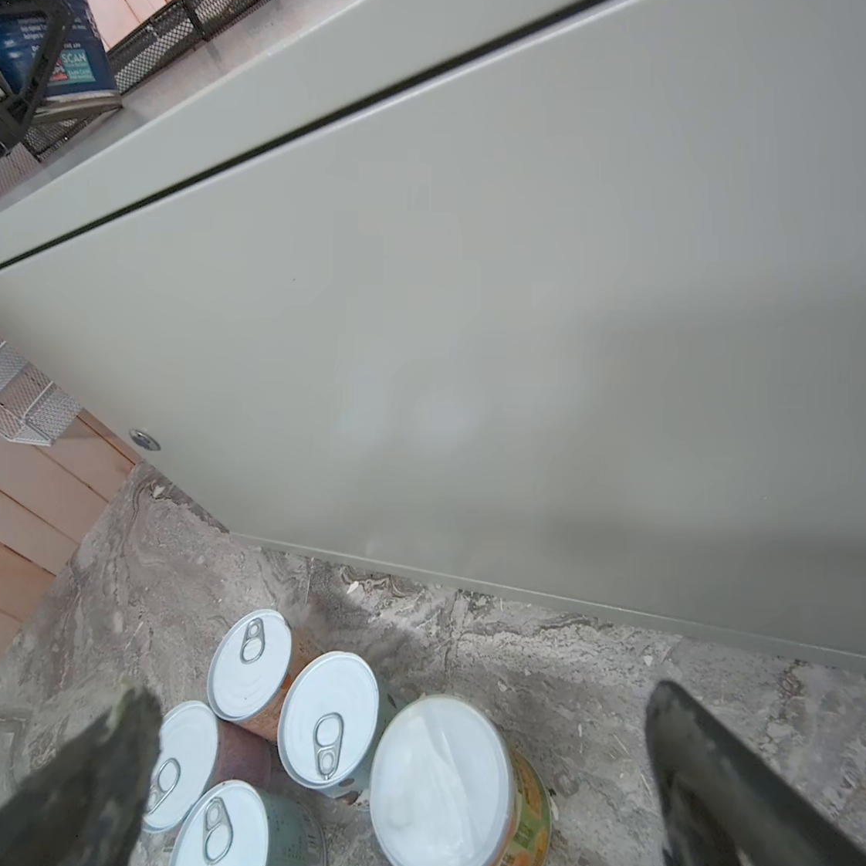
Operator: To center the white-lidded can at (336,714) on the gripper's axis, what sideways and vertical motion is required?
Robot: Left: 3.4 cm; down: 21.8 cm
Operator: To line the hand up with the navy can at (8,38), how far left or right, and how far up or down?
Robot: Left: 21.9 cm; up: 13.7 cm
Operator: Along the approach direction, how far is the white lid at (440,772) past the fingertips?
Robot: 9.4 cm
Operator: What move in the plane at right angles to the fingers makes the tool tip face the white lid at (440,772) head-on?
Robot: Right: 2.5 cm; down: 17.6 cm
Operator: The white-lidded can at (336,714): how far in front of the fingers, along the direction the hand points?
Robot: 15.3 cm
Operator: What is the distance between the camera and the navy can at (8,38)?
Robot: 29.9 cm
